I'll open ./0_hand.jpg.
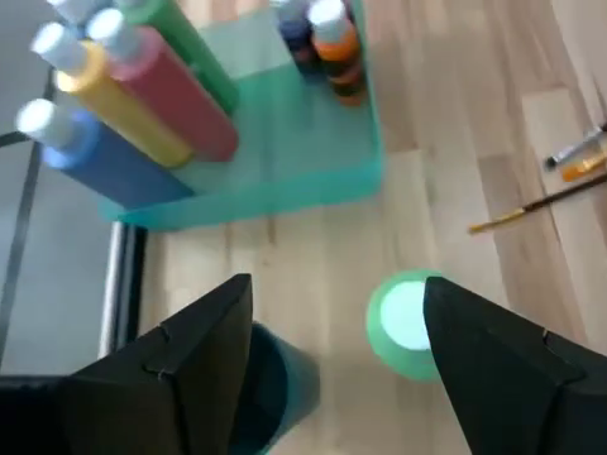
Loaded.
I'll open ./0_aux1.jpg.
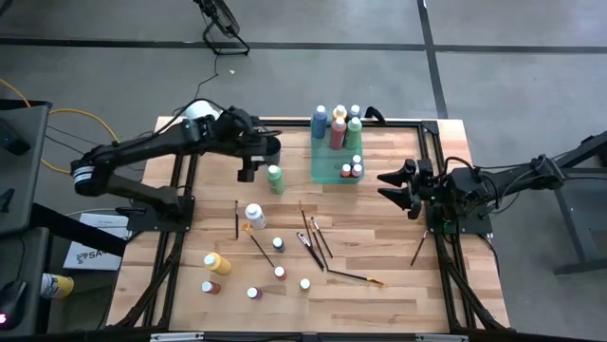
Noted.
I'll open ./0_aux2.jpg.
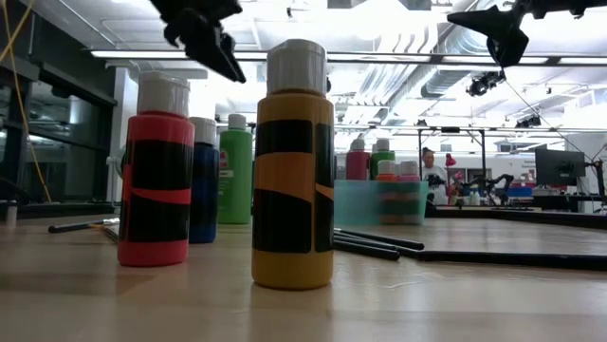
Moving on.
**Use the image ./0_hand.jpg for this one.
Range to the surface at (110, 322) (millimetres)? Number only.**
383

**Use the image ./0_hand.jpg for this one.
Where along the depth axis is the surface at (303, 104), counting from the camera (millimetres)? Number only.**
418

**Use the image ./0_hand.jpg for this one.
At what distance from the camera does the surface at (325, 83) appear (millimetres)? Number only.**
418

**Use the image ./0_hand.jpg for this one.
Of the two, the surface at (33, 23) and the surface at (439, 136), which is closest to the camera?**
surface at (439, 136)

